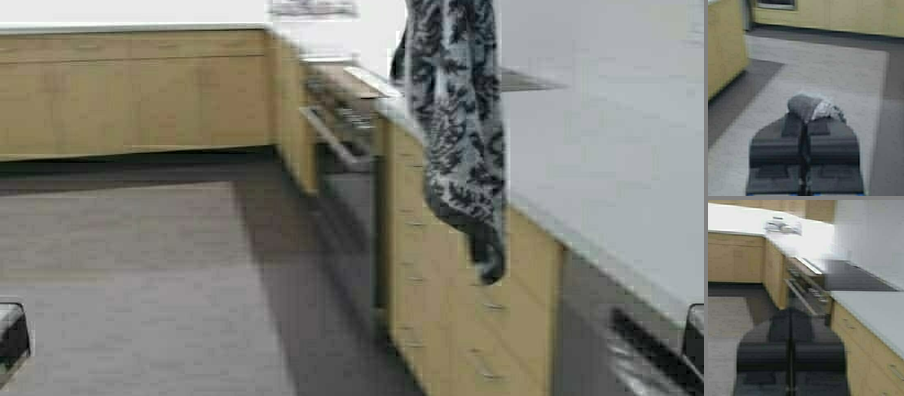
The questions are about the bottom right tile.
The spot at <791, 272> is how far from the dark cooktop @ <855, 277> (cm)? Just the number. 57.3
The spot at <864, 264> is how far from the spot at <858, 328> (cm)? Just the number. 102.8
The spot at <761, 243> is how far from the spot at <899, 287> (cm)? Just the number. 204.3
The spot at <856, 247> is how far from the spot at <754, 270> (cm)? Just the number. 153.6
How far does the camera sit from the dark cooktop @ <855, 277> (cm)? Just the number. 205.2
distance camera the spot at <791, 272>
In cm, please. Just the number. 234.4
